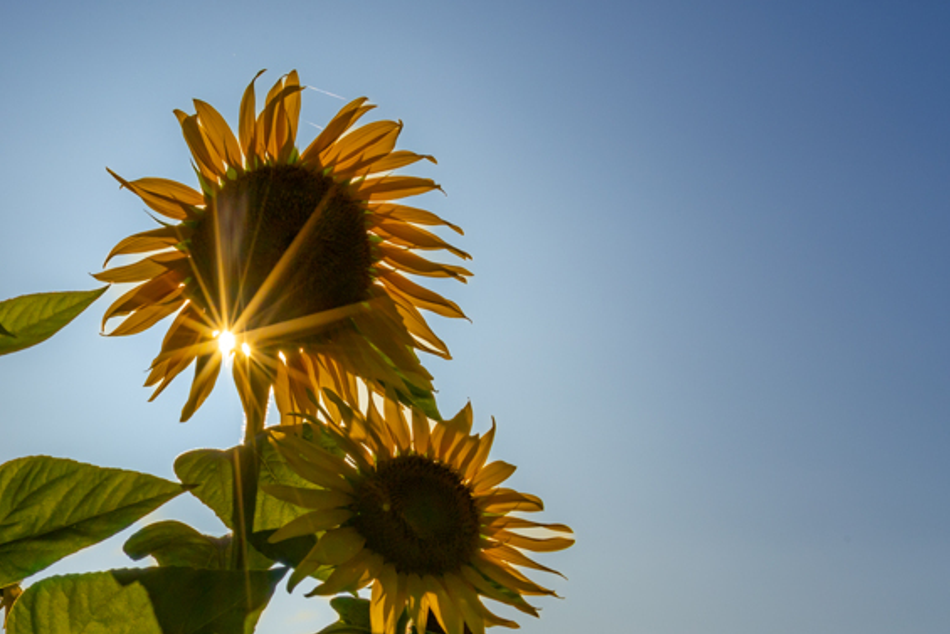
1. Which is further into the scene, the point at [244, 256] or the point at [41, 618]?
The point at [244, 256]
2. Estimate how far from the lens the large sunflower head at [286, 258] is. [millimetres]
923 mm
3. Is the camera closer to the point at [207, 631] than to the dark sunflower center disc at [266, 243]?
Yes
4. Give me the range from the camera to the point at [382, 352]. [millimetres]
915 mm
